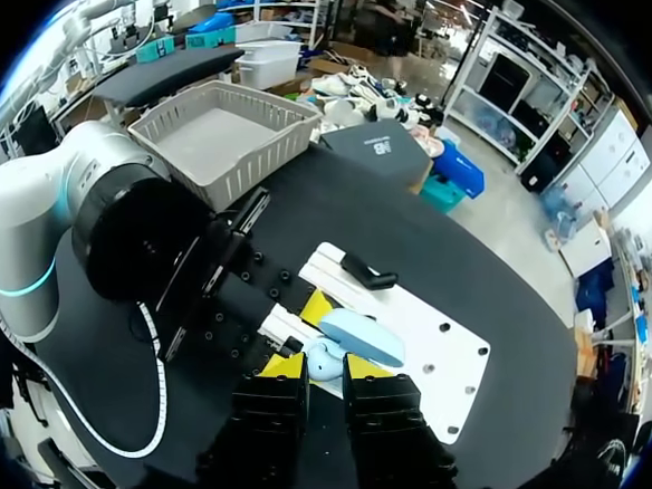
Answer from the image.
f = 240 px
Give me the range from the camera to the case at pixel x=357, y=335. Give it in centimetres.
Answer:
10.1
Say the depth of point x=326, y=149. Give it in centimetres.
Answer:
43.6
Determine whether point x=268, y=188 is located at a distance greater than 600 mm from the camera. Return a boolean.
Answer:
false
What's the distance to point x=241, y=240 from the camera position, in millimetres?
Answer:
134
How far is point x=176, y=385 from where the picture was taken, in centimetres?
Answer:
19.9
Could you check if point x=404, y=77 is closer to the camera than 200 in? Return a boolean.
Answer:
true
